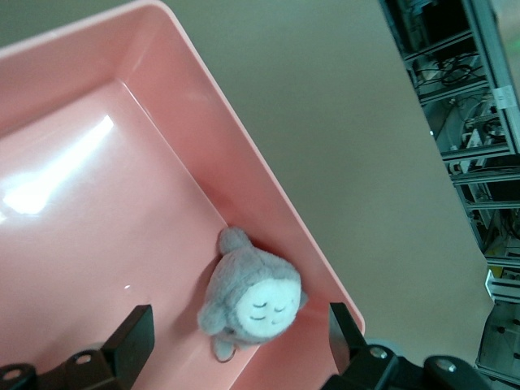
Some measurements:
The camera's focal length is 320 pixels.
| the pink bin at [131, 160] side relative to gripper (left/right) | left |
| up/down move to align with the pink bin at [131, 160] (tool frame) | up by 0.078 m |
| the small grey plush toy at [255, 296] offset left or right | right by 0.007 m |
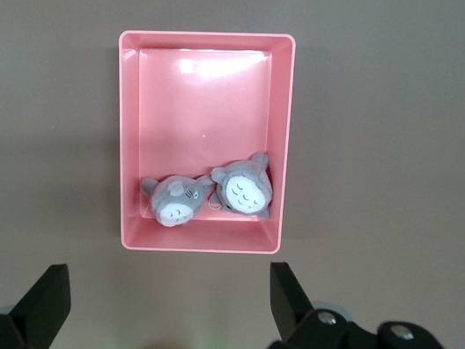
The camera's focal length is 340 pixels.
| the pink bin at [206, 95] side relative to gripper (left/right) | right |
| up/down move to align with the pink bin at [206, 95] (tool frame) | up by 0.094 m |
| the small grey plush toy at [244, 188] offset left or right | right by 0.095 m |
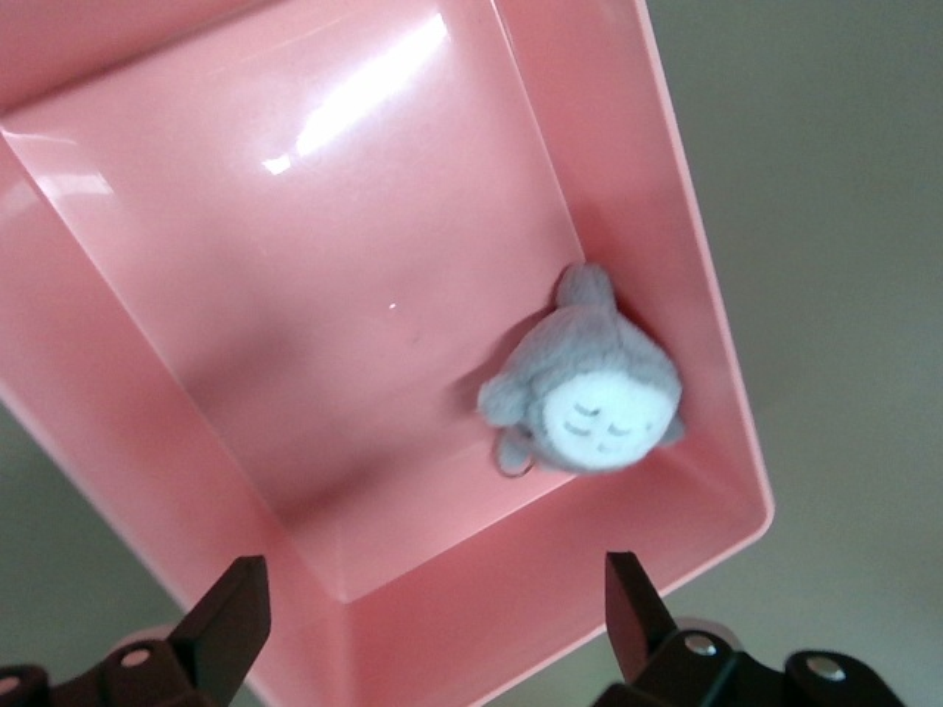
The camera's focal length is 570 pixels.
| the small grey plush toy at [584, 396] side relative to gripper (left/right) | right |
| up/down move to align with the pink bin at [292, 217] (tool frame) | up by 0.112 m |
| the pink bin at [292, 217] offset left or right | left by 0.075 m |
